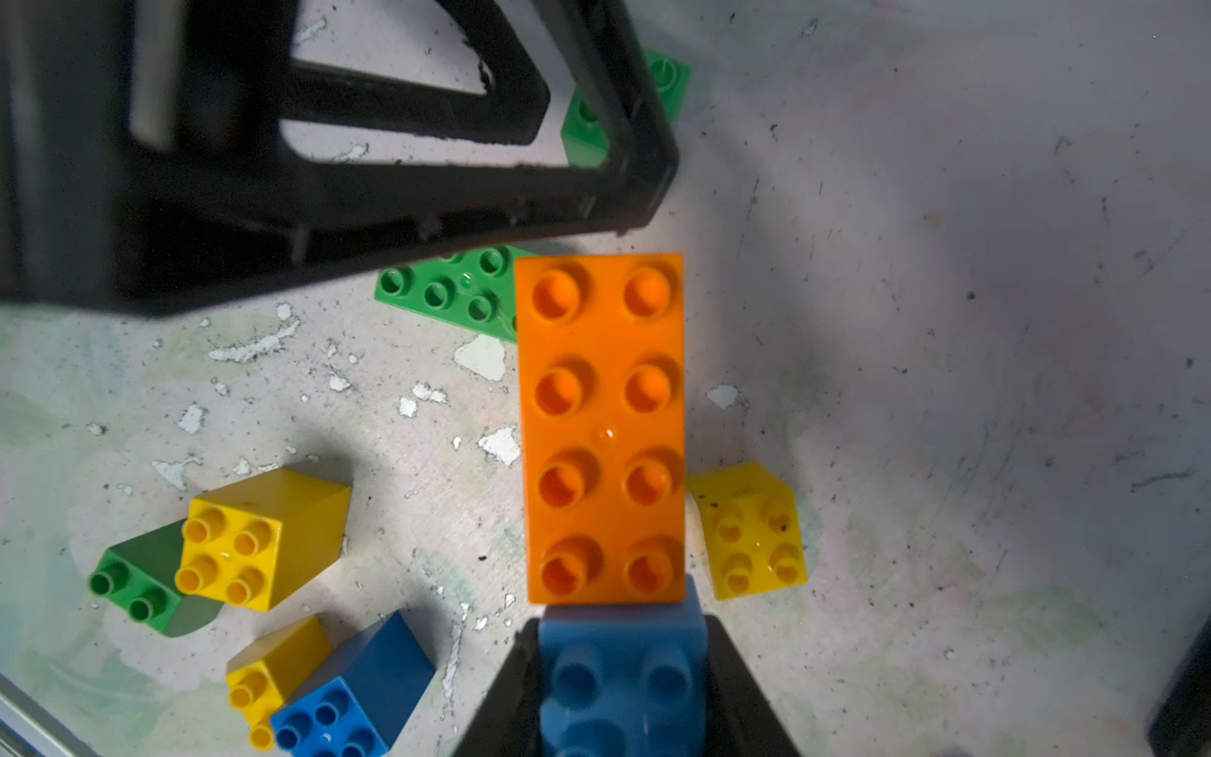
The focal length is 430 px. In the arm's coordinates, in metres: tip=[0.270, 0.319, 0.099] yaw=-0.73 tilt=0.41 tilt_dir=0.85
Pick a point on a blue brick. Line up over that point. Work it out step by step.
Blue brick: at (624, 655)
Going straight down, the gripper lands at: (614, 635)
Gap right in the picture ≈ 0.002 m
Gap up in the picture ≈ 0.007 m (measured parallel to the ground, though from here the point appears below the landing spot)
Picture right, in the arm's axes = (cos(yaw), sin(yaw)) = (cos(-0.73), sin(-0.73)) = (0.745, -0.667)
Picture up, in the arm's axes = (-sin(yaw), cos(yaw)) = (0.667, 0.745)
Move = gap right × picture right + gap up × picture up = 0.002 × (0.745, -0.667) + 0.007 × (0.667, 0.745) = (0.006, 0.004) m
Target = tip + move = (0.270, 0.319) + (0.006, 0.004) = (0.276, 0.323) m
Length of the move = √(0.006² + 0.004²) = 0.007 m
Lined up before moving (within 0.02 m)? 0.007 < 0.02, so yes
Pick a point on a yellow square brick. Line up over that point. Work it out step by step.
Yellow square brick: at (742, 498)
Going straight down, the gripper lands at: (614, 635)
Gap right in the picture ≈ 0.043 m
Gap up in the picture ≈ 0.014 m
Picture right, in the arm's axes = (cos(yaw), sin(yaw)) = (cos(-0.73), sin(-0.73)) = (0.745, -0.667)
Picture up, in the arm's axes = (-sin(yaw), cos(yaw)) = (0.667, 0.745)
Move = gap right × picture right + gap up × picture up = 0.043 × (0.745, -0.667) + 0.014 × (0.667, 0.745) = (0.041, -0.018) m
Target = tip + move = (0.270, 0.319) + (0.041, -0.018) = (0.311, 0.301) m
Length of the move = √(0.041² + (-0.018)²) = 0.045 m
Lined up before moving (within 0.02 m)? 0.045 ≥ 0.02, so no
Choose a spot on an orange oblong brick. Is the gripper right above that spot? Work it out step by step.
Orange oblong brick: at (599, 308)
Going straight down, the gripper lands at: (614, 635)
Gap right in the picture ≈ -0.003 m
Gap up in the picture ≈ 0.065 m
Picture right, in the arm's axes = (cos(yaw), sin(yaw)) = (cos(-0.73), sin(-0.73)) = (0.745, -0.667)
Picture up, in the arm's axes = (-sin(yaw), cos(yaw)) = (0.667, 0.745)
Move = gap right × picture right + gap up × picture up = -0.003 × (0.745, -0.667) + 0.065 × (0.667, 0.745) = (0.041, 0.050) m
Target = tip + move = (0.270, 0.319) + (0.041, 0.050) = (0.311, 0.369) m
Length of the move = √(0.041² + 0.050²) = 0.065 m
Lined up (within 0.02 m)? 0.065 ≥ 0.02, so no
